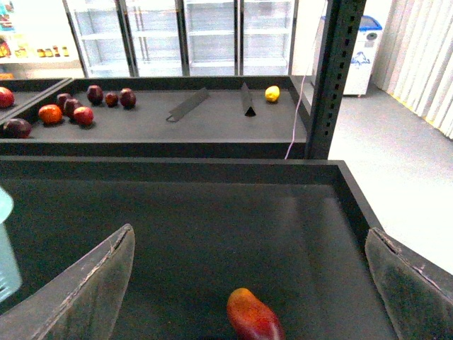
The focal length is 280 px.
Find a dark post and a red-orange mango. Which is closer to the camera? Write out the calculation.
Dark post: at (340, 71), depth ~ 66.4 cm
Red-orange mango: at (250, 319), depth ~ 44.2 cm
Depths: 44.2 < 66.4
Closer: red-orange mango
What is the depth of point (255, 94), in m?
1.451
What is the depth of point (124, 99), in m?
1.308
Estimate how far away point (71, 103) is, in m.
1.216
